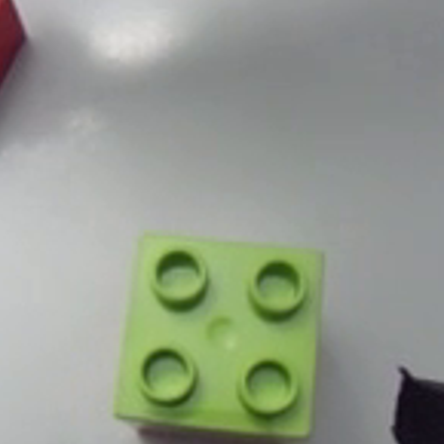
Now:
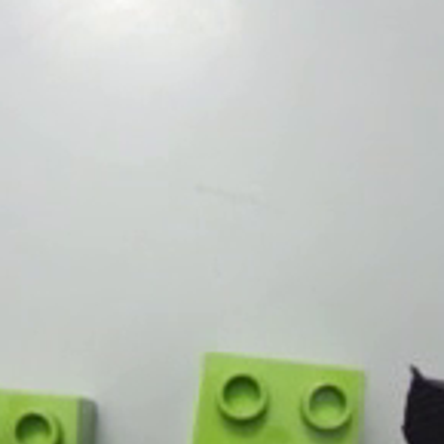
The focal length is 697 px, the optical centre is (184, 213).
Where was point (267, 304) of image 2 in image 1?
out of view
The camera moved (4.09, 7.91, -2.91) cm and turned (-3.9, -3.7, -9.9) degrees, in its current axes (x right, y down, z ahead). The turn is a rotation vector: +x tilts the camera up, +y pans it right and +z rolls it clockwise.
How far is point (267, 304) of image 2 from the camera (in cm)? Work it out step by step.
Same point in image 1: out of view, so can't triangulate
Depth by eye ≈ 15.1 cm
